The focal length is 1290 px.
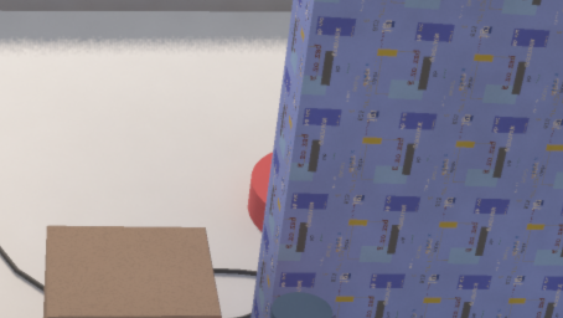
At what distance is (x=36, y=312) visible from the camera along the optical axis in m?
0.800

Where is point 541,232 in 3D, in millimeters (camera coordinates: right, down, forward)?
(145, 41, 718)

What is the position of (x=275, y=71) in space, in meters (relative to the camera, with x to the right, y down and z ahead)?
(-0.005, -0.076, 1.128)

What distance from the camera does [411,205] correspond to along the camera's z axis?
2.285 ft

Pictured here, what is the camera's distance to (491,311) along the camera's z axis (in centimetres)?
74.2

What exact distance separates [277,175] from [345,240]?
52 mm

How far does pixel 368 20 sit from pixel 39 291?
30.6 cm

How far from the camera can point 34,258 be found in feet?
2.780

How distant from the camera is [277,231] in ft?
2.320

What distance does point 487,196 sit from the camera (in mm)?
700

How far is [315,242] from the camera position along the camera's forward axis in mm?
701

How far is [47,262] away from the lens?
2.329 ft

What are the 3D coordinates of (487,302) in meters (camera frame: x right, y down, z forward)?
(0.118, 0.082, 0.738)

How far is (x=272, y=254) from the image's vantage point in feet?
2.363
